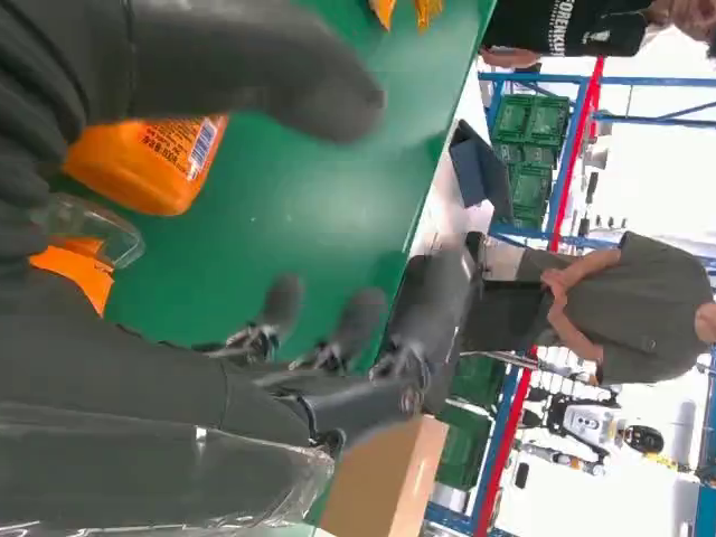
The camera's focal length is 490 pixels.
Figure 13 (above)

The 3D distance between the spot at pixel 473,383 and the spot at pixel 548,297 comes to 128.3 cm.
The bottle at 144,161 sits 27.2 cm from the camera.
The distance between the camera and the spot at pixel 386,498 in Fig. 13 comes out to 70.0 cm.
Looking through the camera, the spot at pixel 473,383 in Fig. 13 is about 250.9 cm away.
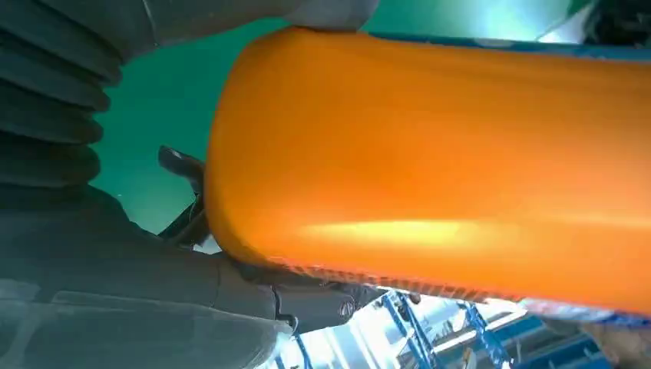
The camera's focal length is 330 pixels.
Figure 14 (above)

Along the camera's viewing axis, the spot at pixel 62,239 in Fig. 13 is 27.1 cm out.
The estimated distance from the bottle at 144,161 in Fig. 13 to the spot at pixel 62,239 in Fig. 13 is 6.2 cm.
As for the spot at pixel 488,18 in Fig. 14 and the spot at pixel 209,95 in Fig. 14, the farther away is the spot at pixel 488,18 in Fig. 14.
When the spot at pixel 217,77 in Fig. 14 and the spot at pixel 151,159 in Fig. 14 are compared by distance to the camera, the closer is the spot at pixel 217,77 in Fig. 14.
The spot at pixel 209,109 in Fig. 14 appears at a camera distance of 32.9 cm.
